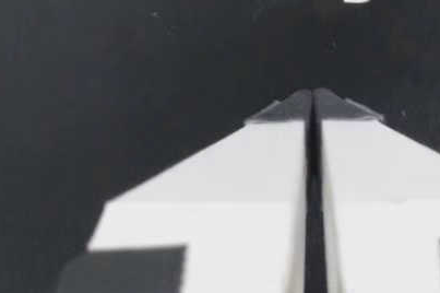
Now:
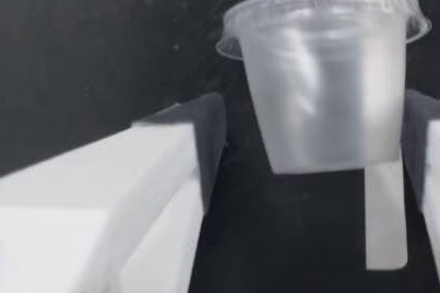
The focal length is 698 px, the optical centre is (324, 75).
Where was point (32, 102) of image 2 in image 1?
out of view
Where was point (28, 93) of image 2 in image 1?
out of view
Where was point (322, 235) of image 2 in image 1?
out of view
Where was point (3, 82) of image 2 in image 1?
out of view
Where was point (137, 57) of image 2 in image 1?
out of view
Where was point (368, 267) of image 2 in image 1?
out of view
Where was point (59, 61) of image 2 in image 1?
out of view
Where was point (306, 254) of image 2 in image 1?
out of view
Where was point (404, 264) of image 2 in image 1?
out of view
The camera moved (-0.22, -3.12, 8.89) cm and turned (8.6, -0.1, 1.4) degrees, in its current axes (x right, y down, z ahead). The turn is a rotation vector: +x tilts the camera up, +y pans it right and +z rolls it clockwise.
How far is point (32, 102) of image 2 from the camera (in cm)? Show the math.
Match in image 1: out of view, so can't triangulate
Depth by eye ≈ 16.6 cm
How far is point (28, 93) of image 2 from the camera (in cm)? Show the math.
Match in image 1: out of view, so can't triangulate
Depth by eye ≈ 16.7 cm
